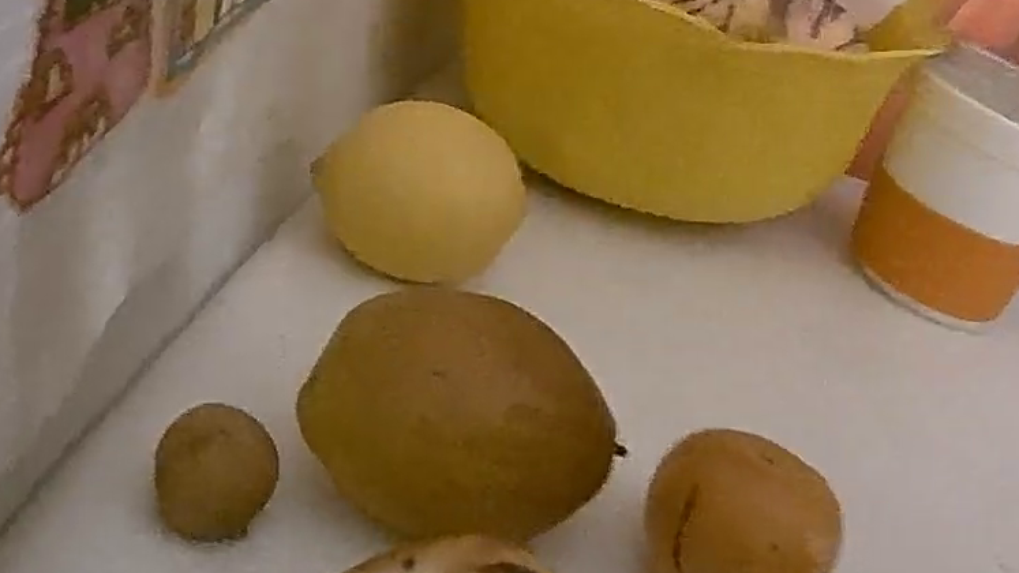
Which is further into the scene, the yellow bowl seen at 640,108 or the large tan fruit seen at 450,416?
The yellow bowl is farther.
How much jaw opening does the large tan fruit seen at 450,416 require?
Maybe 5.6 cm.
